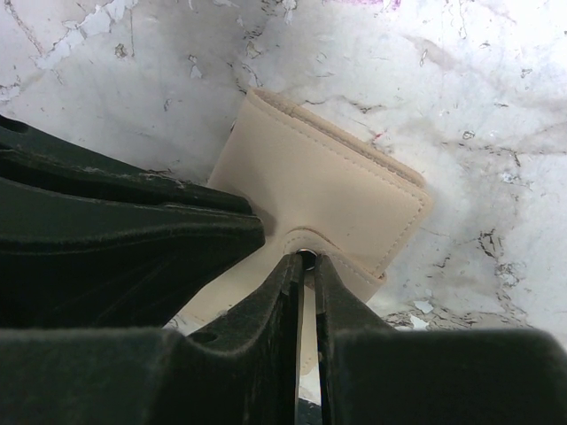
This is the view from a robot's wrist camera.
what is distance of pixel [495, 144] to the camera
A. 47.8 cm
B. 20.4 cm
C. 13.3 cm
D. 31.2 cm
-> C. 13.3 cm
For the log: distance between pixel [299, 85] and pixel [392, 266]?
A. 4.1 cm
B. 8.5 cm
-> B. 8.5 cm
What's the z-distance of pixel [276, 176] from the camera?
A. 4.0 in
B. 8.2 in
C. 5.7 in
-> C. 5.7 in
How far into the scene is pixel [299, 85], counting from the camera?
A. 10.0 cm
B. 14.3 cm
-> B. 14.3 cm
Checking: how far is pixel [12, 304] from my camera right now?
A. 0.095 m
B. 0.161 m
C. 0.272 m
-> A. 0.095 m
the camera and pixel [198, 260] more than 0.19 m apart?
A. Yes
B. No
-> B. No
